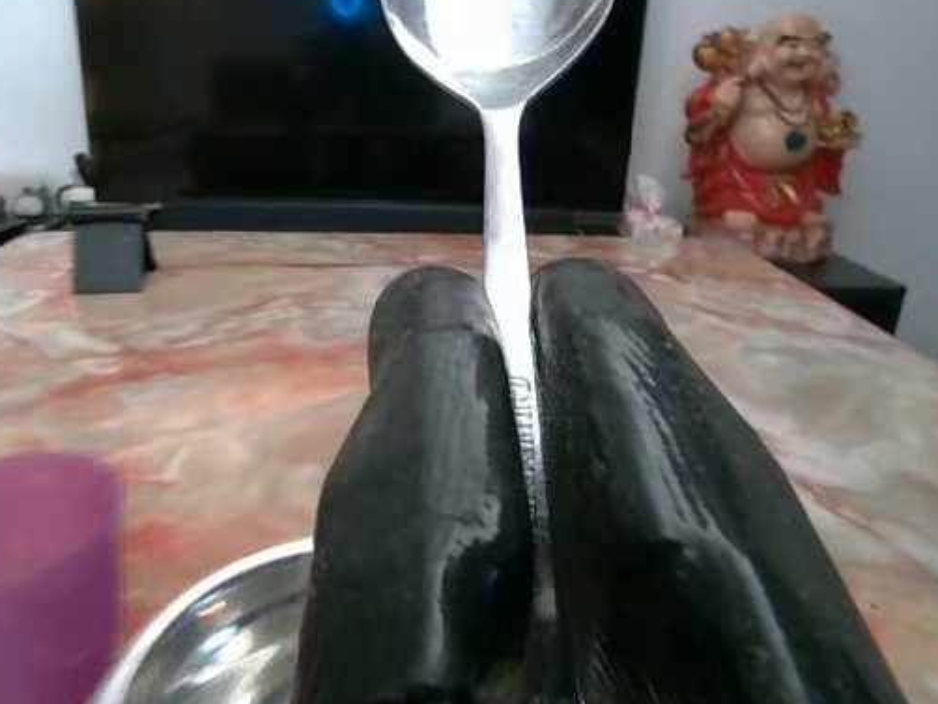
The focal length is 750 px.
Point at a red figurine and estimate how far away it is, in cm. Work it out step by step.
Pixel: (768, 127)
Opposite edges: (686, 140), (854, 140)
Apparent size = 854 - 686 = 168 px
Actual size: about 27.1 cm
Distance = focal length * actual size / apparent size = 750 * 27.1 / 168 = 121.0 cm
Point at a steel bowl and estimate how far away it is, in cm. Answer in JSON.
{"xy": [217, 671], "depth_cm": 21.1}
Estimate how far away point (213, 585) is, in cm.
22.3
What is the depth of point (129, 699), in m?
0.191
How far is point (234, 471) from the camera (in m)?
0.374
